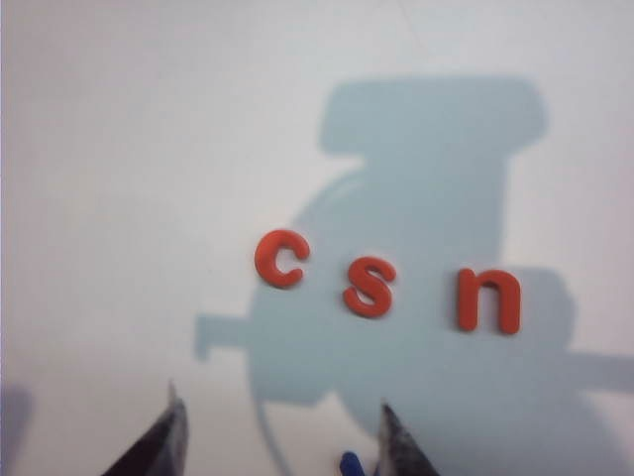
nearer item, the surface at [109, 177] vs the surface at [463, 134]: the surface at [463, 134]
camera range to the surface at [307, 267]: 0.192 meters
lens-to-surface at [590, 80] distance: 0.163 meters
lens-to-surface at [393, 308] distance: 0.184 meters
direct distance the surface at [593, 434]–the surface at [393, 308]: 0.086 meters
measured depth of the surface at [336, 347]: 0.190 meters
